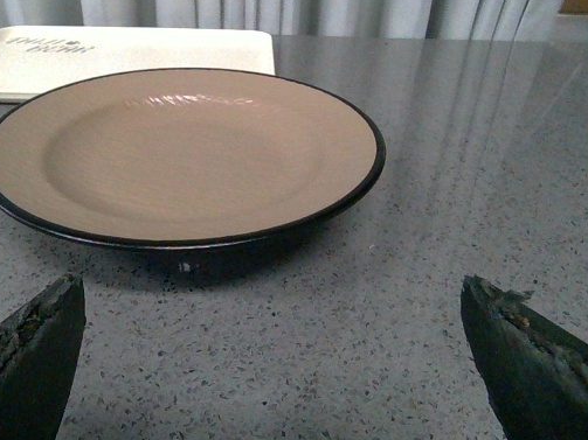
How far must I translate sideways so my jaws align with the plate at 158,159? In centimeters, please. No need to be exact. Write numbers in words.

left five centimetres

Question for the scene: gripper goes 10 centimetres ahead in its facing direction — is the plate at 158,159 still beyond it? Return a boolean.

true

